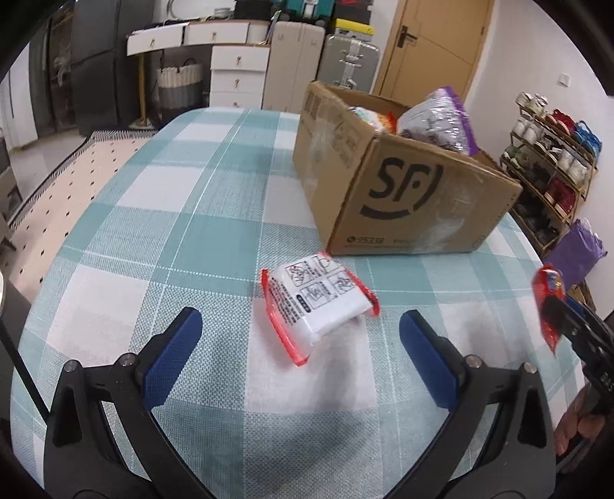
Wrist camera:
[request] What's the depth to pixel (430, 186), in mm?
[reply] About 143 millimeters from the camera.
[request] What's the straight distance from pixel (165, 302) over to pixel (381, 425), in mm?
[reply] Looks like 158 millimeters.
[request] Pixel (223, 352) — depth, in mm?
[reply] The depth is 123 millimeters.
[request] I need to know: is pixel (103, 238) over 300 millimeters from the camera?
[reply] No
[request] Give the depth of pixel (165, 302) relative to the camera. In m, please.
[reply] The depth is 0.135 meters.
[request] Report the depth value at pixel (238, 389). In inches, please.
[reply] Roughly 4.3 inches.
